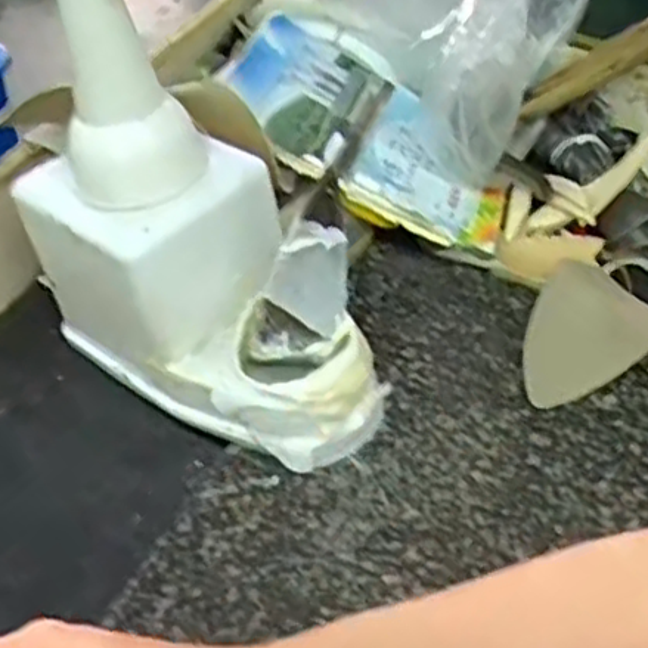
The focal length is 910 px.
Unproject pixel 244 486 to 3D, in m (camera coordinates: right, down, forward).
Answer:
(-0.043, 0.087, 0.496)

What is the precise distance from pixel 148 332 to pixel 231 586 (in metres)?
0.14

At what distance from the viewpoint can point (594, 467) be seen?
49.3 cm

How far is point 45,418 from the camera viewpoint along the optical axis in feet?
1.80

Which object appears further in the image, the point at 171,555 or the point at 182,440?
the point at 182,440

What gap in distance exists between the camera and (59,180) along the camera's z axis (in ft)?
1.64

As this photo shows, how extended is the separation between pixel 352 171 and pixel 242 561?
260 mm

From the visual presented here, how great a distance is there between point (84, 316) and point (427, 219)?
222 mm

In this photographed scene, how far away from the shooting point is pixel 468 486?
0.49 meters

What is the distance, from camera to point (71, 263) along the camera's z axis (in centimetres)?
50.7

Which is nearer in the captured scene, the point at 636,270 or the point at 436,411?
the point at 436,411

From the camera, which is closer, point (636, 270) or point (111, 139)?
point (111, 139)

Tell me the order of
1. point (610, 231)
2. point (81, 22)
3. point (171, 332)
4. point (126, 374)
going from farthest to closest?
point (610, 231), point (126, 374), point (171, 332), point (81, 22)

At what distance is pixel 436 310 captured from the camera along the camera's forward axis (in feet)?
1.90

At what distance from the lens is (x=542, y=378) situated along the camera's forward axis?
26.52 inches

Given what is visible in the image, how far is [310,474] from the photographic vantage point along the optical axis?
1.633ft

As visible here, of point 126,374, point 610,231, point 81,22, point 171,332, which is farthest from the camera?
point 610,231

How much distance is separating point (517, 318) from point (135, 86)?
0.27 m

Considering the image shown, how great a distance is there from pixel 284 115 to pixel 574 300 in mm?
224

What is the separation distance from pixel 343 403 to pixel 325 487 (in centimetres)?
4.6

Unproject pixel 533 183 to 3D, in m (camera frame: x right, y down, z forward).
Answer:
(0.144, -0.096, 0.617)

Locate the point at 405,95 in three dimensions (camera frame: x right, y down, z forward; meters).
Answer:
(0.060, -0.168, 0.664)

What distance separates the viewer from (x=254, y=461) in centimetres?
50.5
